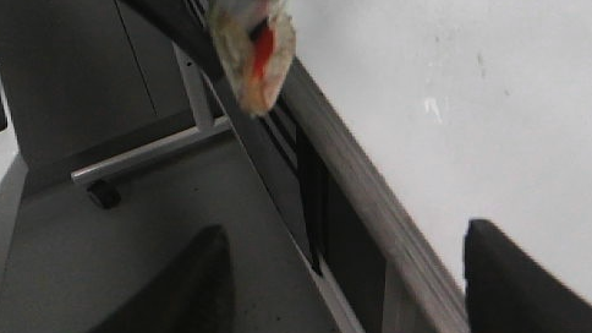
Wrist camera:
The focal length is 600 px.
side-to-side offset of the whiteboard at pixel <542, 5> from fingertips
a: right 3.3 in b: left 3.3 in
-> a
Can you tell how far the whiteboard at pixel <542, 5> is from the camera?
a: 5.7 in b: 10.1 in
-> b
